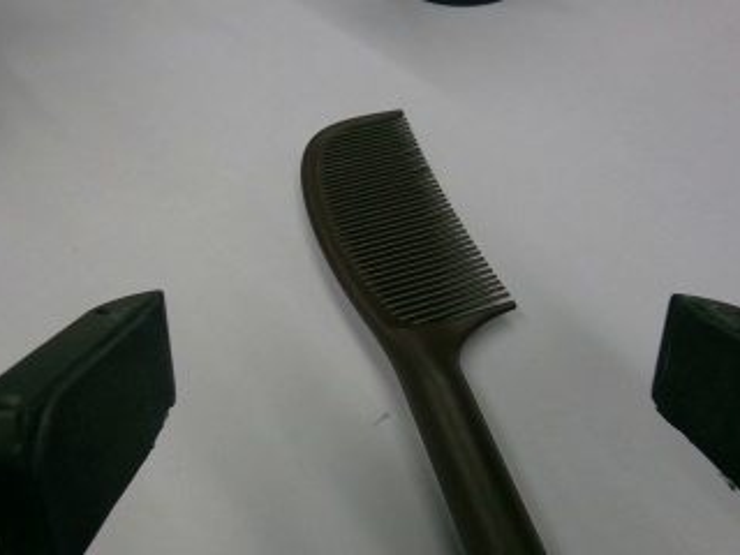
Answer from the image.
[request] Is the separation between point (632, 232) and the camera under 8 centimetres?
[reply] no
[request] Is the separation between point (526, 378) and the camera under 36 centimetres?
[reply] yes
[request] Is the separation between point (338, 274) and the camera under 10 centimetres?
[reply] no
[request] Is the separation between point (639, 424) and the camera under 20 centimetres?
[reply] yes
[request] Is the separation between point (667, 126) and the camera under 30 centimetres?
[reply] yes
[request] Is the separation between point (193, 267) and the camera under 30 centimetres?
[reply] yes
